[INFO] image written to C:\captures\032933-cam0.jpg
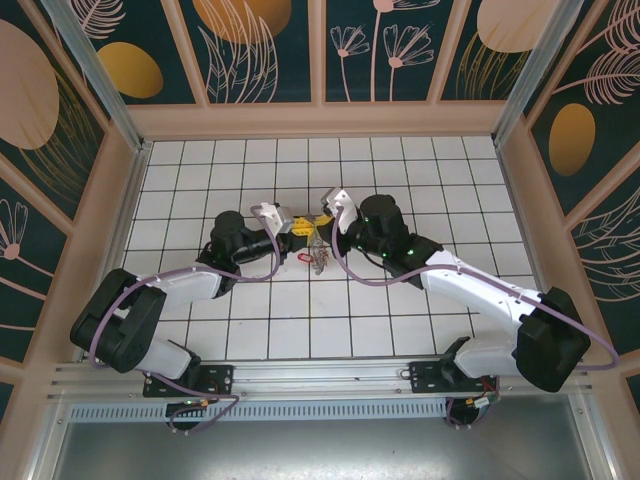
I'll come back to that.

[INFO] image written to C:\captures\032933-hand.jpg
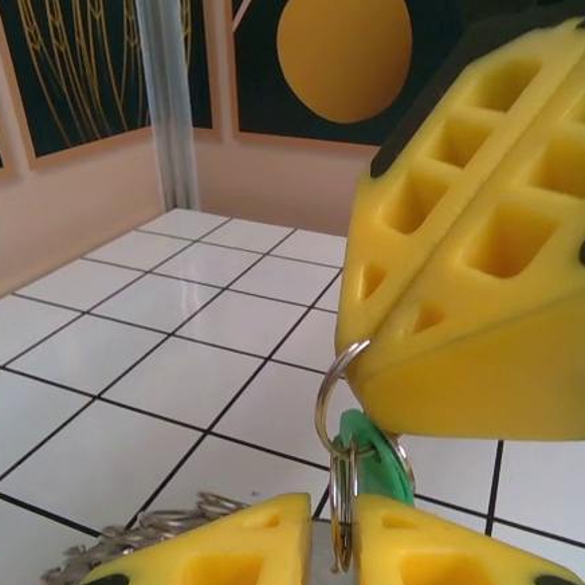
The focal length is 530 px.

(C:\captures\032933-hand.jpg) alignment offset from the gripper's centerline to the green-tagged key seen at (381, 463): 0.009 m right, then 0.009 m up.
